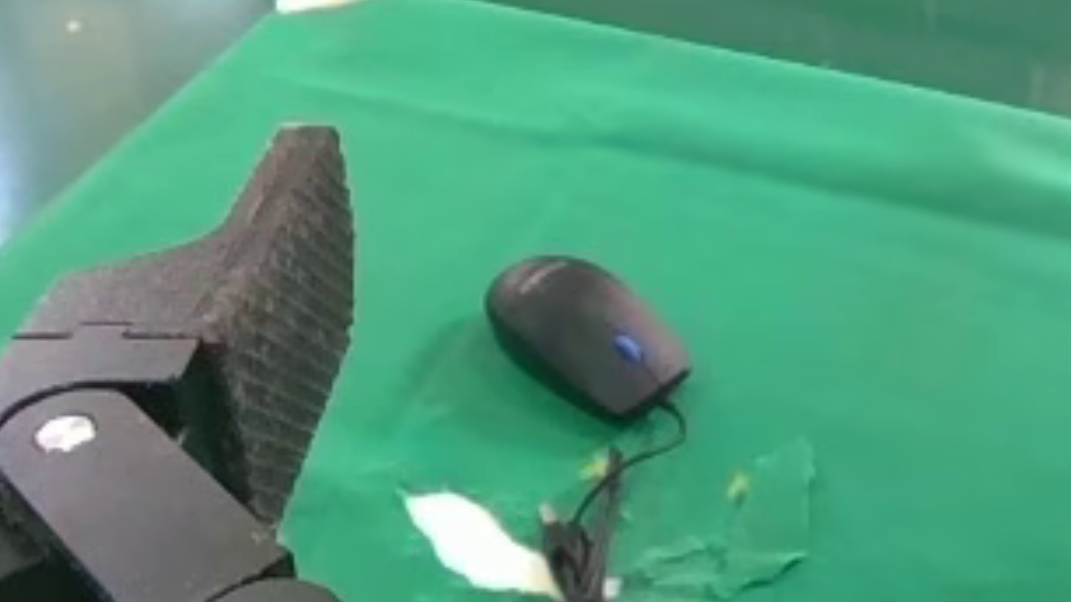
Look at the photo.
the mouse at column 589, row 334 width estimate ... 2.3 inches
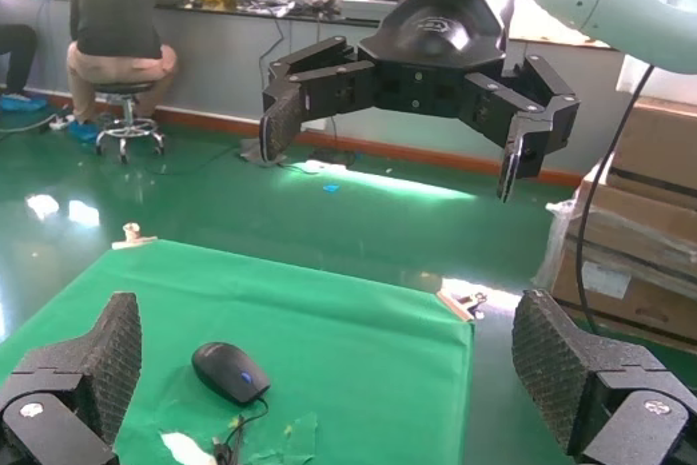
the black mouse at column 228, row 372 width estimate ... 2.3 inches
